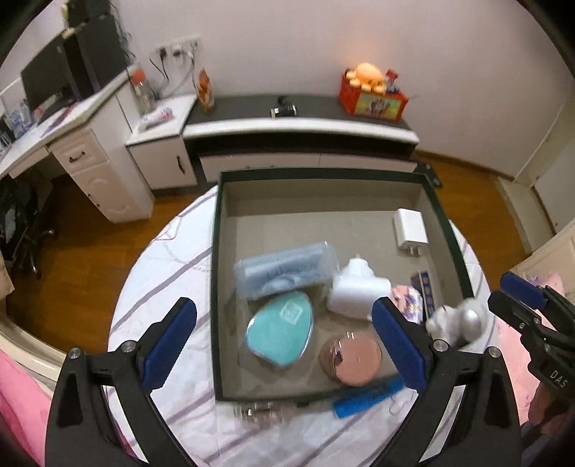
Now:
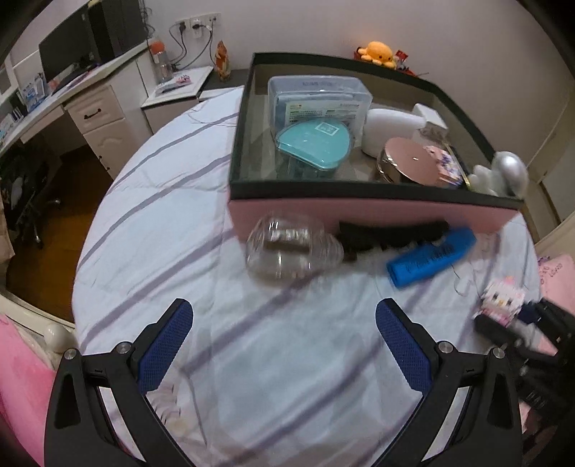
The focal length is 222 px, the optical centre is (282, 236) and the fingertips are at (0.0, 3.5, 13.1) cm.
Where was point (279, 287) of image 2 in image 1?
[256, 422]
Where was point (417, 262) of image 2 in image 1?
[356, 402]
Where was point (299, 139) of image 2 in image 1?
[264, 335]
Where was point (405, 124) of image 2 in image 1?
[367, 298]
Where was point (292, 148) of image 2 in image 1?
[259, 352]
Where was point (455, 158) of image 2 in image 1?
[420, 297]
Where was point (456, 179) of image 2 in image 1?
[416, 322]
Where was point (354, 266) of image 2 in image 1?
[307, 408]
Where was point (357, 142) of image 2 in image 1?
[323, 296]
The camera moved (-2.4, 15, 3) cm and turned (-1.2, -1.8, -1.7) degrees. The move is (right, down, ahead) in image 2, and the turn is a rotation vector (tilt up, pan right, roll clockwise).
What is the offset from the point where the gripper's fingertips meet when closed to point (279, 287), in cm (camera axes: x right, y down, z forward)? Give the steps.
In image 1: (256, 422)
Lens distortion: too large to triangulate
Depth ≈ 13.7 cm
Right of the camera = (x - centre x) × depth / focal length = (279 - 282) × 13.7 / 222 = -0.2 cm
Down from the camera = (y - centre y) × depth / focal length = (287 - 236) × 13.7 / 222 = 3.1 cm
From the fingertips = (right, down, depth) - fingertips = (-0.2, 3.1, 13.7) - (0.0, 3.5, 13.1) = (-0.2, -0.4, 0.6) cm
Between the fingers? maybe
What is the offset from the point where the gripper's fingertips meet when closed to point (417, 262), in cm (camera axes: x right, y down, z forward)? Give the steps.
In image 1: (356, 402)
Lens distortion: too large to triangulate
Depth ≈ 13.9 cm
Right of the camera ≈ 9.8 cm
Down from the camera ≈ 1.8 cm
From the fingertips = (right, down, depth) - fingertips = (9.8, 1.8, 13.9) - (0.0, 3.5, 13.1) = (9.8, -1.7, 0.8) cm
Between the fingers? no
